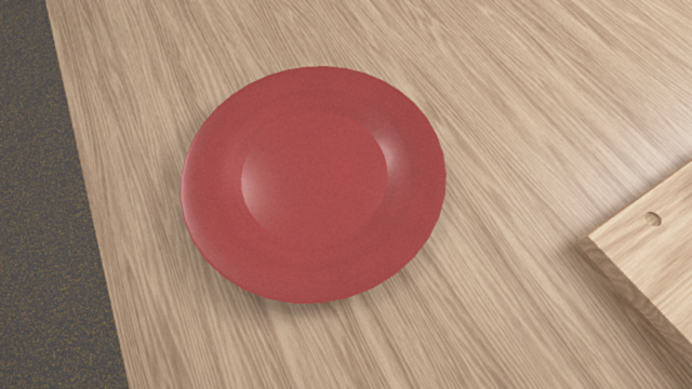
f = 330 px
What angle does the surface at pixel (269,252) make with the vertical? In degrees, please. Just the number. 73
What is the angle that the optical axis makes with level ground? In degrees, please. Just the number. 66
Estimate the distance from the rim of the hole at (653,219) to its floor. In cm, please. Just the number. 0.3
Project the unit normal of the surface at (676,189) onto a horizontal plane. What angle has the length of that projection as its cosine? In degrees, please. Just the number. 90
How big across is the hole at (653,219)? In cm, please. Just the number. 1.4
